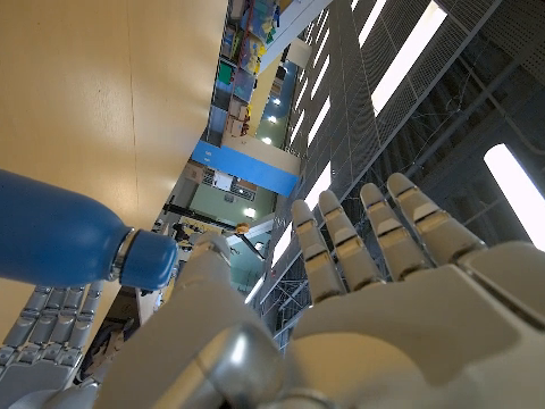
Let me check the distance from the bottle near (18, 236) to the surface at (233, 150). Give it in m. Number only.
5.58
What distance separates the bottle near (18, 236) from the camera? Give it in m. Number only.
0.18
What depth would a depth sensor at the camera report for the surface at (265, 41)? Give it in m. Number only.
4.08
